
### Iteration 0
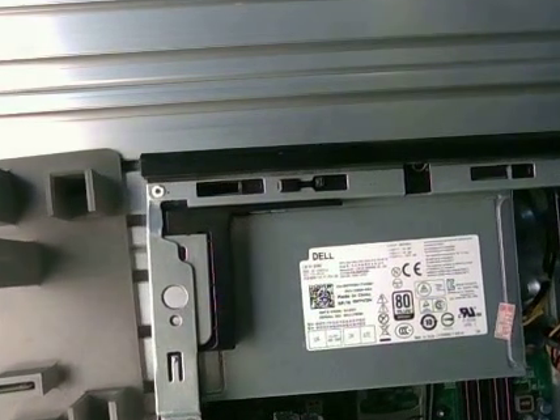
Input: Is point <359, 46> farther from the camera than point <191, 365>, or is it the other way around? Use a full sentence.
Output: Checking point <359, 46> against point <191, 365>, the farther from the camera turns out to be point <359, 46>.

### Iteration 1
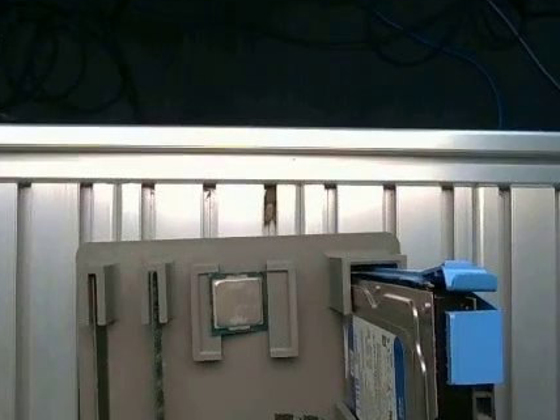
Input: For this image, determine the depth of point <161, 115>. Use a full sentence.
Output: Point <161, 115> sits 117.2 cm from the camera.
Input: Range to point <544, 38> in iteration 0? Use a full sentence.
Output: The estimated depth of point <544, 38> in iteration 0 from the camera is 40.2 cm.
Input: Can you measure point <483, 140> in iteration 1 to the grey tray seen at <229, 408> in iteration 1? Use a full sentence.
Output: The estimated distance from the grey tray seen at <229, 408> in iteration 1 to point <483, 140> in iteration 1 is 24.5 cm.

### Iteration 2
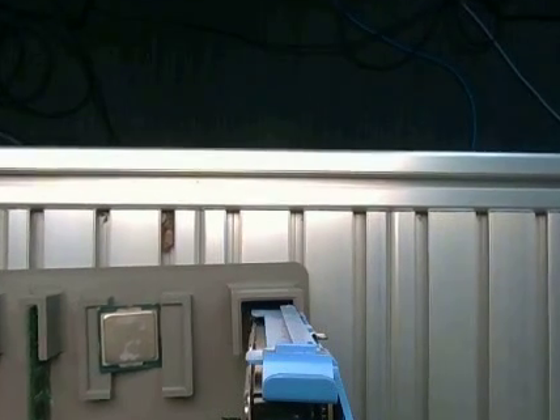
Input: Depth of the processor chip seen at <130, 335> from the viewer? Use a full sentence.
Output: The processor chip seen at <130, 335> appears at a camera distance of 29.4 cm.
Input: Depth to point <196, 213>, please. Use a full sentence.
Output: The estimated depth of point <196, 213> from the camera is 32.2 cm.
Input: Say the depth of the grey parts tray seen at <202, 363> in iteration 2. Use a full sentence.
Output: From where the picture was taken, the grey parts tray seen at <202, 363> in iteration 2 is about 30.4 cm away.
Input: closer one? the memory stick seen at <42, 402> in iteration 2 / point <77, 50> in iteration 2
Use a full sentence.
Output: For the memory stick seen at <42, 402> in iteration 2 versus point <77, 50> in iteration 2, closer to the camera is the memory stick seen at <42, 402> in iteration 2.

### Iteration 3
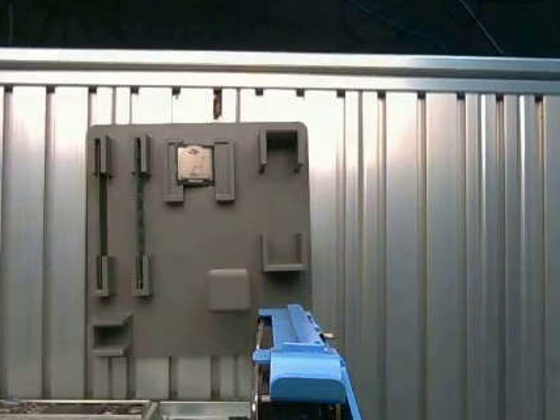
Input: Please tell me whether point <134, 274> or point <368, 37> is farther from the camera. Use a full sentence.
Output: Ranking point <134, 274> and point <368, 37> by depth, the farther comes out as point <368, 37>.
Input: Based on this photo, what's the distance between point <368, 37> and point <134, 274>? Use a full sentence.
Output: The distance of point <368, 37> from point <134, 274> is about 113.1 cm.
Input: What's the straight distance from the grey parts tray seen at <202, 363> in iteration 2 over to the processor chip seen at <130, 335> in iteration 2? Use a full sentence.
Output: Measured point to point, the grey parts tray seen at <202, 363> in iteration 2 and the processor chip seen at <130, 335> in iteration 2 are 4.6 cm apart.
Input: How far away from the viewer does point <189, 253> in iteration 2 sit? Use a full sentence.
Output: The camera is separated from point <189, 253> in iteration 2 by 31.8 cm.
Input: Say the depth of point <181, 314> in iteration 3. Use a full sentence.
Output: In camera coordinates, point <181, 314> in iteration 3 has a depth of 47.6 cm.
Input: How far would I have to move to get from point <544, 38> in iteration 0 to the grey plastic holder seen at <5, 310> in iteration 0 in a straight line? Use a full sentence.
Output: As the crow flies, point <544, 38> in iteration 0 to the grey plastic holder seen at <5, 310> in iteration 0 is 44.3 cm.
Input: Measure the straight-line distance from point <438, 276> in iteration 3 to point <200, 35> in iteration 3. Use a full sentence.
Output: Point <438, 276> in iteration 3 and point <200, 35> in iteration 3 sit about 105.6 cm from each other.
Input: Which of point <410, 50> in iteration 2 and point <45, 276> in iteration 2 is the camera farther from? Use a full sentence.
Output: Of point <410, 50> in iteration 2 and point <45, 276> in iteration 2, the camera is farther from point <410, 50> in iteration 2.
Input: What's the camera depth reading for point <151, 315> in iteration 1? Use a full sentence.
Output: Point <151, 315> in iteration 1 is at a depth of 29.8 cm.
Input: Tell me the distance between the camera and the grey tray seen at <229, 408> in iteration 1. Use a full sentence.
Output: Looking through the camera, the grey tray seen at <229, 408> in iteration 1 is about 32.0 cm away.
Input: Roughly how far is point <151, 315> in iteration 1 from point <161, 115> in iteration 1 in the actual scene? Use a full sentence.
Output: The distance separating point <151, 315> in iteration 1 and point <161, 115> in iteration 1 is roughly 93.5 cm.
